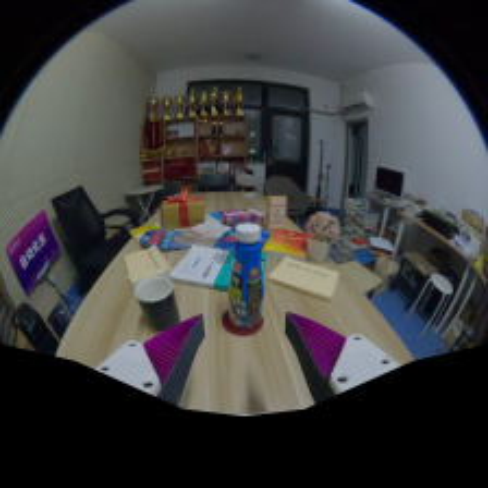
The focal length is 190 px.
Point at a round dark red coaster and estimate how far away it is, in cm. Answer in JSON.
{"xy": [242, 332], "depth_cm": 35.7}
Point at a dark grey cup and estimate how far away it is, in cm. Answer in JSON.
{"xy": [157, 301], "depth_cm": 31.3}
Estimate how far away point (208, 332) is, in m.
0.363
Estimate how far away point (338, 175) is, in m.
3.718
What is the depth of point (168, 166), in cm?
298.1
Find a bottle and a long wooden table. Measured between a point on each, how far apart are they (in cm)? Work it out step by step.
Bottle: at (247, 273), depth ≈ 30.6 cm
Long wooden table: at (240, 371), depth ≈ 28.0 cm
Offset in the image plane ≈ 17.8 cm
Depth offset = 30.6 - 28.0 = 2.6 cm
Distance = sqrt(offset in the image plane^2 + depth offset^2) = sqrt(17.8^2 + 2.6^2) = 18.0 cm
